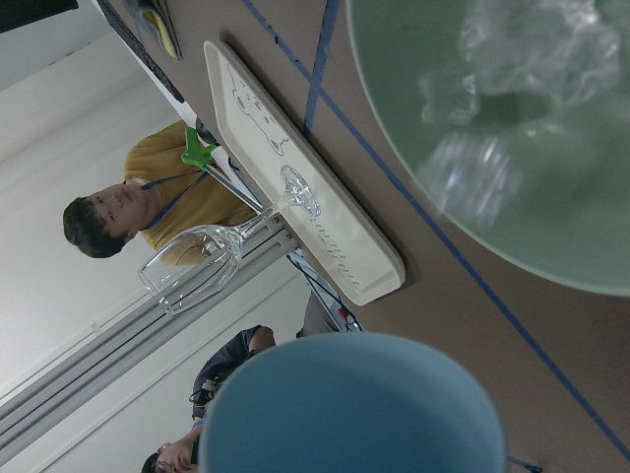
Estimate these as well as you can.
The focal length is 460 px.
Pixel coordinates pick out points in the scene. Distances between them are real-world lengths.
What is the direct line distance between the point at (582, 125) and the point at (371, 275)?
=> 352 mm.
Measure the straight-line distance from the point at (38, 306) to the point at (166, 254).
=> 2292 mm.
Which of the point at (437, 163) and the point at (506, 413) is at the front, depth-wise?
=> The point at (437, 163).
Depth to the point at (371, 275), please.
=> 511 mm.
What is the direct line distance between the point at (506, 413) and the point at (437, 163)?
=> 345 mm.
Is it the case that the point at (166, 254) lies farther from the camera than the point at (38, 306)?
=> No.
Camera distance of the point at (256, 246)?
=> 699 mm.
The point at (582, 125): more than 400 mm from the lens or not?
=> No.
